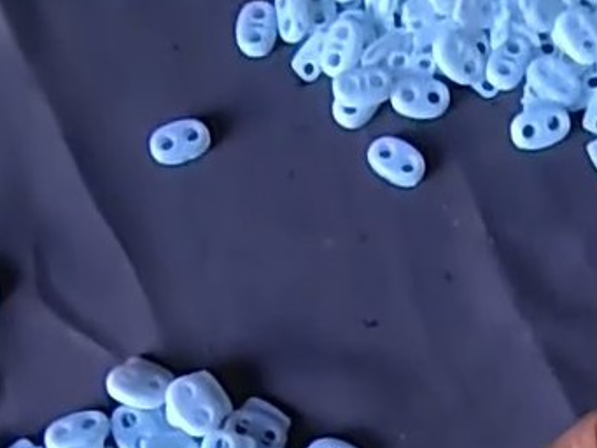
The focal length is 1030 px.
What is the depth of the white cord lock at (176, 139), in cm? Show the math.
Edges: (148, 142), (212, 142)
True size ≈ 2.4 cm
Size in the image = 212 − 148 = 64 px
Distance from the camera = focal length × true size / size in the image = 1030 × 2.4 / 64 = 38.6 cm
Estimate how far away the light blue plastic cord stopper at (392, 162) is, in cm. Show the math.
Edges: (367, 162), (425, 162)
True size ≈ 2.2 cm
Size in the image = 425 − 367 = 58 px
Distance from the camera = focal length × true size / size in the image = 1030 × 2.2 / 58 = 39.1 cm
